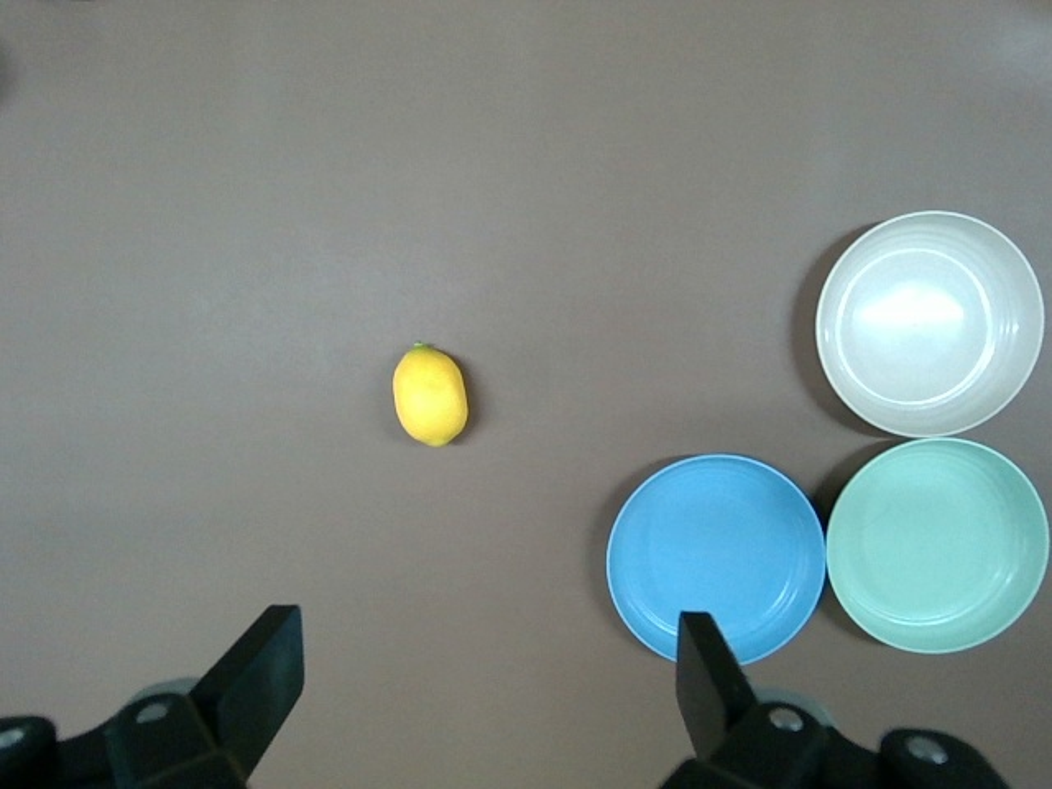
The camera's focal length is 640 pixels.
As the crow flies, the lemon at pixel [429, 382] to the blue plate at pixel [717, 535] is 297 millimeters.
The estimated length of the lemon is 89 millimeters.
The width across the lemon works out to 58 millimeters.
